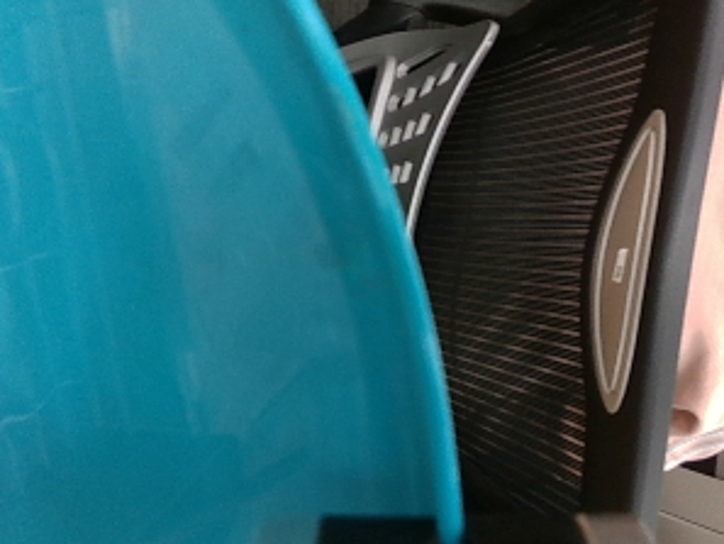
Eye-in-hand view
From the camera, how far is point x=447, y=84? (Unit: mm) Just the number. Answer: 638
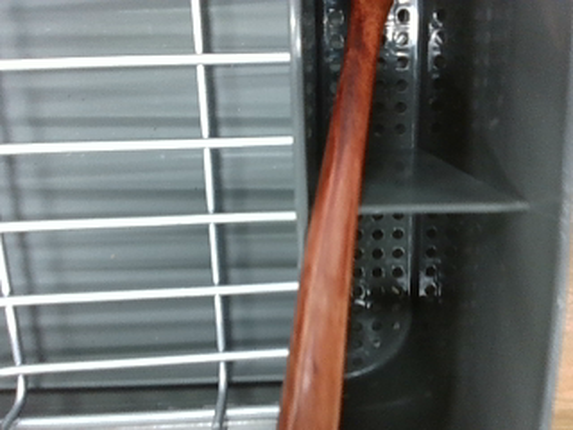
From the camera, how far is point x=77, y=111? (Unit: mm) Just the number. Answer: 220
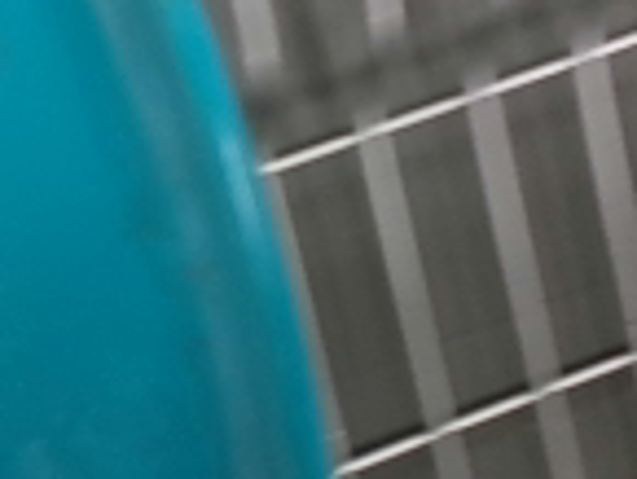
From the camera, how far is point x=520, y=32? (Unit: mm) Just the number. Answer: 366
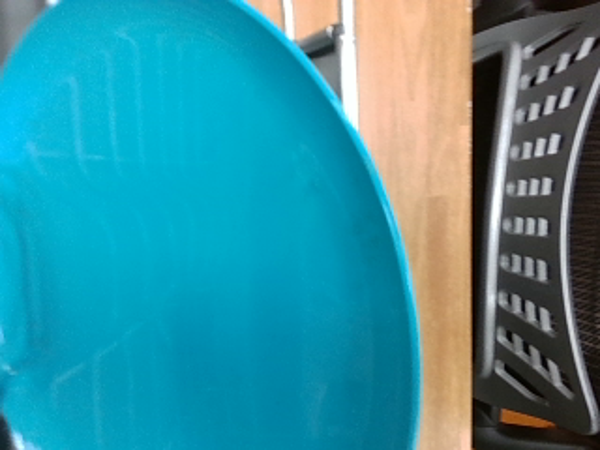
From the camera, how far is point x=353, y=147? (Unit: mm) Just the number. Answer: 116
